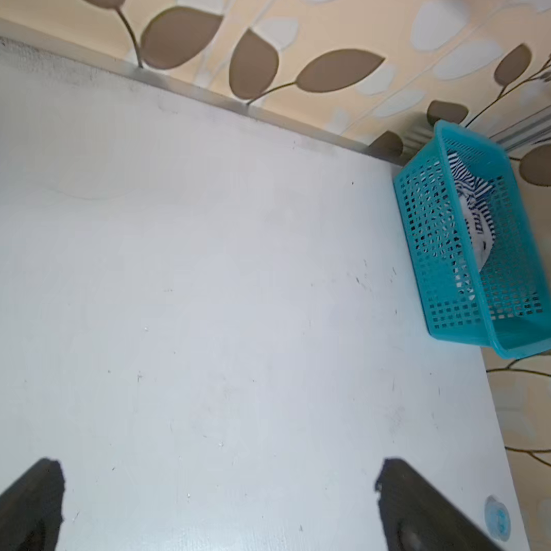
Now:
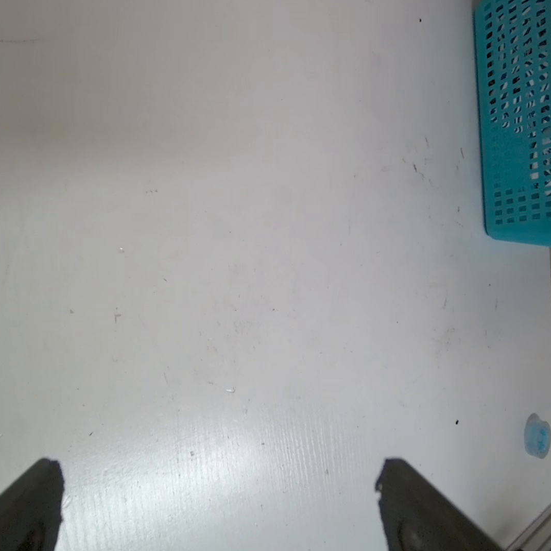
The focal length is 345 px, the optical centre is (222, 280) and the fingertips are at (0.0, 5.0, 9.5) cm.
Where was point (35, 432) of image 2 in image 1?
[72, 462]
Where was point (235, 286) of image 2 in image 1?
[224, 361]
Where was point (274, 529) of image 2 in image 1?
out of view
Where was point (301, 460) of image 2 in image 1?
[278, 512]
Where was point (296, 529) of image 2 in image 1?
out of view
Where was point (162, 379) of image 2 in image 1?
[167, 429]
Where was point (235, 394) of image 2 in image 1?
[224, 447]
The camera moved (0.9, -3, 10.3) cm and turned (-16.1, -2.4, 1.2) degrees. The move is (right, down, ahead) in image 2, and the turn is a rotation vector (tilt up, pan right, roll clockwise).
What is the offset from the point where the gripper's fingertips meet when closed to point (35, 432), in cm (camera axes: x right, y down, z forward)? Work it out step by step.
Same point in image 1: (72, 462)
Lens distortion: small
Corrected for the turn = (72, 462) rotated by (16.1, 2.4, -1.2) degrees = (105, 352)
Parallax in y = 352 - 432 = -80 px
Pixels from centre = 352 - 280 = 72 px
Depth = (focal length · move down - pixels from centre · move ahead) / parallax = (345 · (-3) - 72 · 10.3) / (-80) = (-1035 - 741.6) / (-80) = -1776.6 / (-80) = 22.2 cm
Right of the camera ≈ -12.0 cm
Down from the camera ≈ 9.1 cm
From the fingertips = (right, down, depth) - fingertips = (-12.0, 9.1, 22.2) - (0.0, 5.0, 9.5) = (-12.0, 4.1, 12.7) cm
Between the fingers? no
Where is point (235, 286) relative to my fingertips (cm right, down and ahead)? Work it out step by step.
Same point in image 1: (224, 361)
Lens distortion: small, but non-square pixels can throw off triangulation
Depth by eye ≈ 27.7 cm
Right of the camera = (x - centre x) · depth / focal length = (235 - 222) · 27.7 / 345 = 1.0 cm
Down from the camera = (y - centre y) · depth / focal length = (286 - 280) · 27.7 / 345 = 0.5 cm
From the fingertips = (right, down, depth) - fingertips = (1.0, 0.5, 27.7) - (0.0, 5.0, 9.5) = (1.0, -4.5, 18.2) cm
Between the fingers? no
